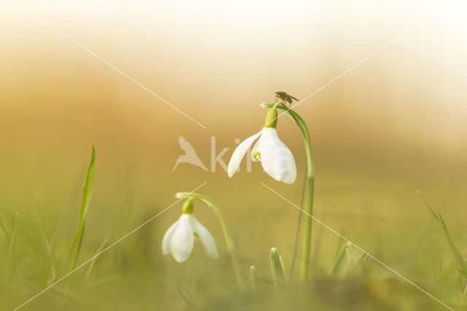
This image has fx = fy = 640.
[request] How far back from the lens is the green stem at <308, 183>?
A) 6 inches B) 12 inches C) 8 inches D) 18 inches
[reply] C) 8 inches
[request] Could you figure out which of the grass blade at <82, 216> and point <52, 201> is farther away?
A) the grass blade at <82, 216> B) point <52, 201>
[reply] B) point <52, 201>
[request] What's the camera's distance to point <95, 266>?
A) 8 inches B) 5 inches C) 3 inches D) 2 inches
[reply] A) 8 inches
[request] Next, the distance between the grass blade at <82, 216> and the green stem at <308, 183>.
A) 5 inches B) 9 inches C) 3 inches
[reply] C) 3 inches
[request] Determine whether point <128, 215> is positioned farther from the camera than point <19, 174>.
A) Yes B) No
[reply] B) No
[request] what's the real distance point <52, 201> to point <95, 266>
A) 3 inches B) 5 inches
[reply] A) 3 inches
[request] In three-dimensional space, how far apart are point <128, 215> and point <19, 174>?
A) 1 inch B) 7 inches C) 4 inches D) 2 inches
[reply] C) 4 inches
